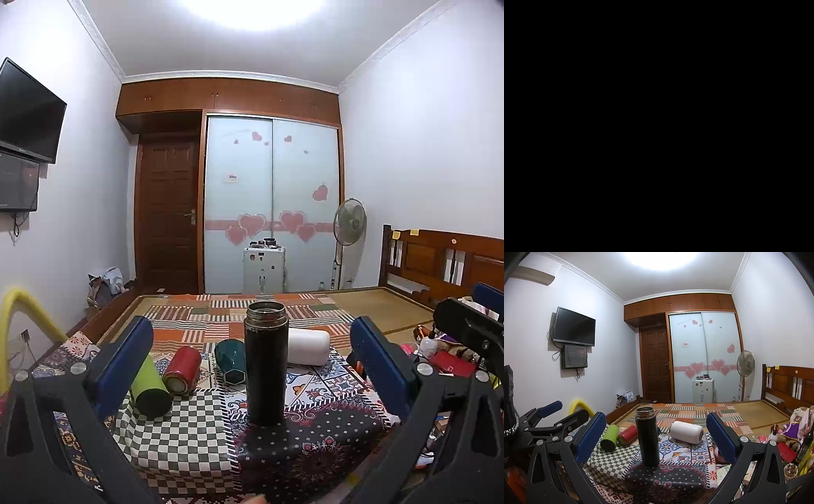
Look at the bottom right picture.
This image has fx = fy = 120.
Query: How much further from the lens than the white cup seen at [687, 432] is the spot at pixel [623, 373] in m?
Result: 2.12 meters.
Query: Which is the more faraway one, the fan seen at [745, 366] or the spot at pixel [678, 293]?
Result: The spot at pixel [678, 293].
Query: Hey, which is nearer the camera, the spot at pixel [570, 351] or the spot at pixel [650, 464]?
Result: The spot at pixel [650, 464].
